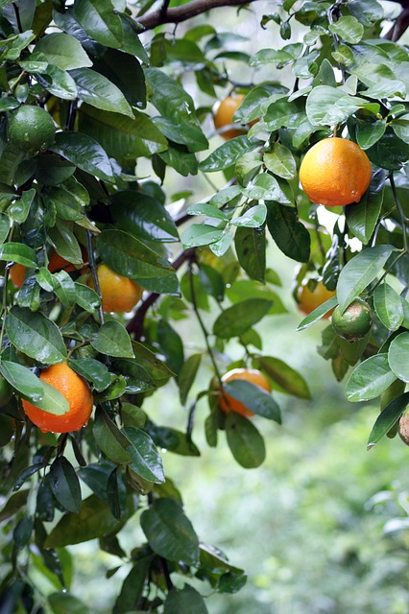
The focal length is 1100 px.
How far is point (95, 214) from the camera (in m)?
1.141
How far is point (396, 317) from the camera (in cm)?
91.7
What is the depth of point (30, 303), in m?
0.940
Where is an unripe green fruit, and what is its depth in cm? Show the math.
Location: (31, 129)
Opposite edges: (12, 113), (50, 144)
Span in the image = sqrt((50 - 12)^2 + (144 - 113)^2) = 49 px
Physical span: about 4.2 cm
Distance from the camera = focal length * physical span / span in the image = 1100 * 4.2 / 49 = 94.3 cm
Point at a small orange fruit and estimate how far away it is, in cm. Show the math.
Location: (335, 172)
Opposite edges: (300, 180), (370, 164)
Span in the image = sqrt((370 - 300)^2 + (180 - 164)^2) = 72 px
Physical span: about 6.3 cm
Distance from the camera = focal length * physical span / span in the image = 1100 * 6.3 / 72 = 96.2 cm
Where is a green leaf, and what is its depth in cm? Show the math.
Location: (122, 132)
Opposite edges: (79, 118), (166, 148)
Span in the image = sqrt((166 - 79)^2 + (148 - 118)^2) = 92 px
Physical span: about 9.1 cm
Distance from the camera = focal length * physical span / span in the image = 1100 * 9.1 / 92 = 108.8 cm
